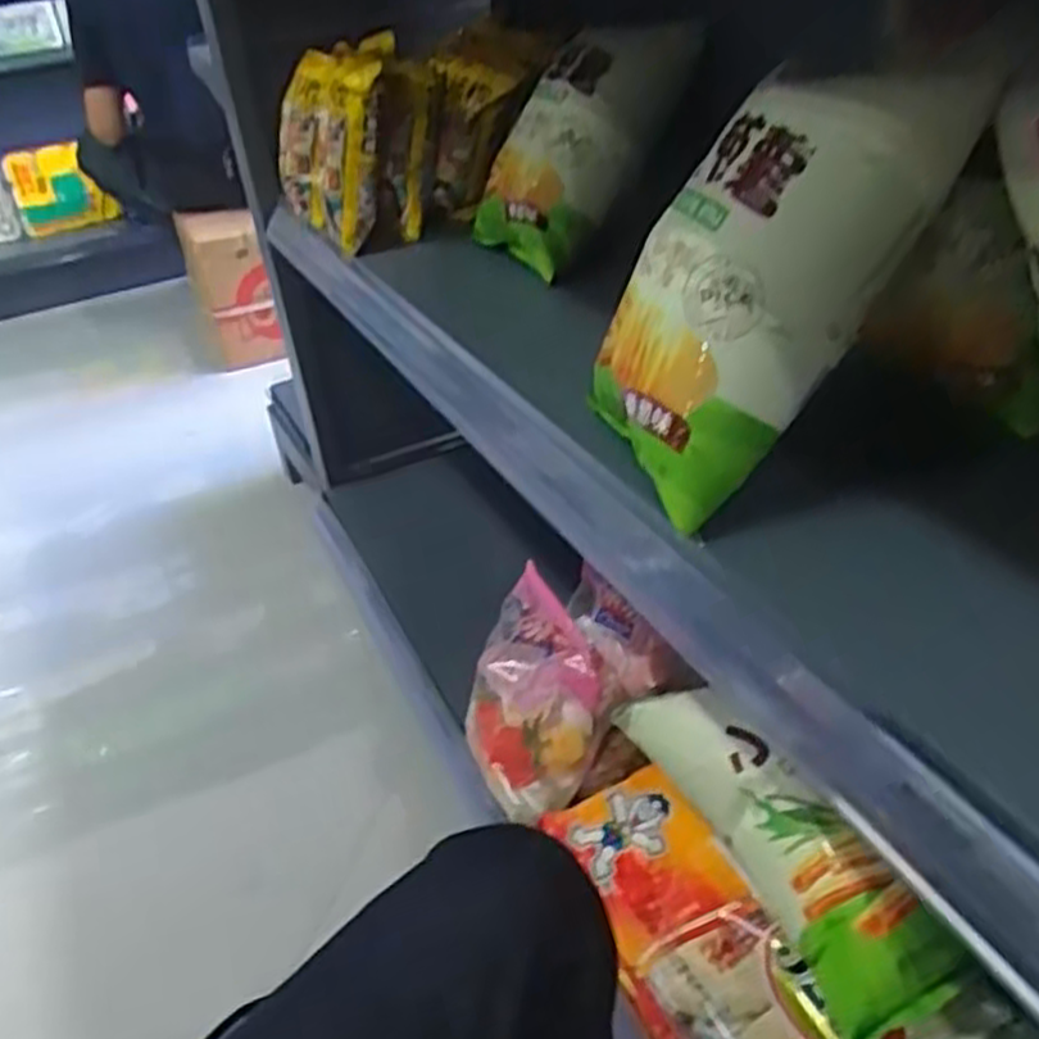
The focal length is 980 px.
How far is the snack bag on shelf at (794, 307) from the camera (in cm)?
51.7
